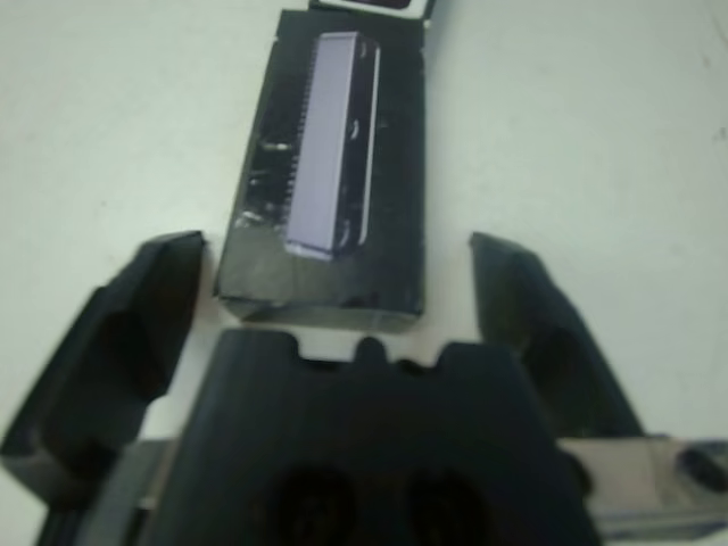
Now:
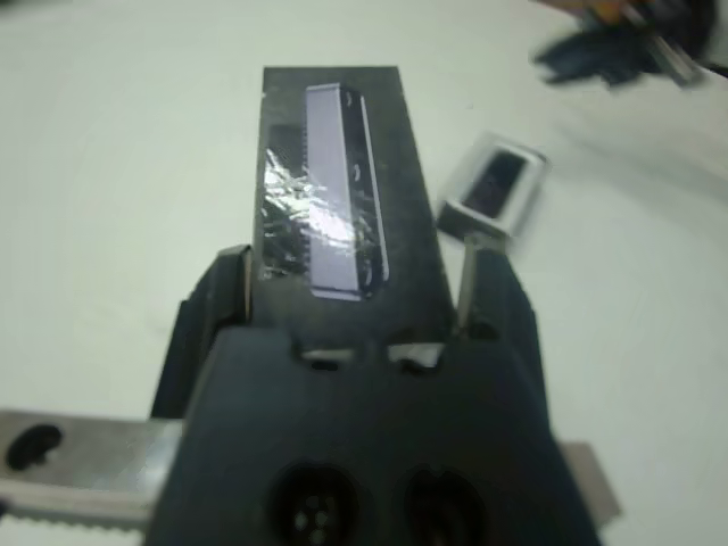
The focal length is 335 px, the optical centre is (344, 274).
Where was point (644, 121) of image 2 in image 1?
out of view
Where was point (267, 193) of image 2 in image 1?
moved
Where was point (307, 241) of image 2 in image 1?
moved
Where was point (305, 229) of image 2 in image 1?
moved
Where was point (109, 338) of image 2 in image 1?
out of view
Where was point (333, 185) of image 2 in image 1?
moved
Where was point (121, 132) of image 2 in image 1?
out of view
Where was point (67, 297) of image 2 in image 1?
out of view
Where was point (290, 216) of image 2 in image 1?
moved
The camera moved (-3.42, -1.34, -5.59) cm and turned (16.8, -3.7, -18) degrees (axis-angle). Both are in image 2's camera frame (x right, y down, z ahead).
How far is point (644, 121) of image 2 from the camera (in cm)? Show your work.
Match in image 1: out of view, so can't triangulate
Depth ≈ 40.2 cm
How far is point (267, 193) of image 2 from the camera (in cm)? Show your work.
Match in image 1: it moved, so can't triangulate
Depth ≈ 11.1 cm
